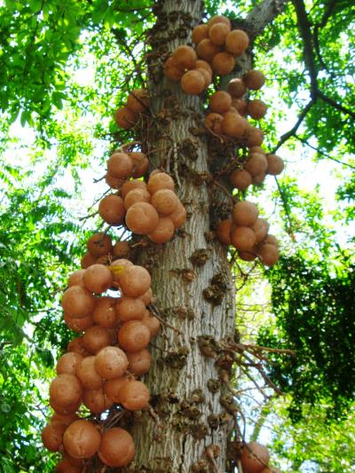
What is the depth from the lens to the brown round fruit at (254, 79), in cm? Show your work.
Opposite edges: (243, 79), (265, 79)
True size across the view ≈ 12.4 cm
Size in the image = 265 - 243 = 22 px
Focal length ≈ 430 px
Distance = focal length · true size / size in the image = 430 · 12.4 / 22 = 242.4 cm
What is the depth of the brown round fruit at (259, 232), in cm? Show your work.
Opposite edges: (259, 217), (259, 242)
True size across the view ≈ 11.6 cm
Size in the image = 242 - 217 = 25 px
Distance = focal length · true size / size in the image = 430 · 11.6 / 25 = 199.5 cm
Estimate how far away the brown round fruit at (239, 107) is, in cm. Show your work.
Opposite edges: (241, 98), (241, 115)
True size across the view ≈ 9.6 cm
Size in the image = 115 - 98 = 17 px
Distance = focal length · true size / size in the image = 430 · 9.6 / 17 = 242.8 cm
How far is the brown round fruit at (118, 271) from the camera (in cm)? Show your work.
Opposite edges: (130, 261), (112, 280)
True size across the view ≈ 9.1 cm
Size in the image = √((130 - 112)² + (280 - 261)²) = 26 px
Distance = focal length · true size / size in the image = 430 · 9.1 / 26 = 150.5 cm
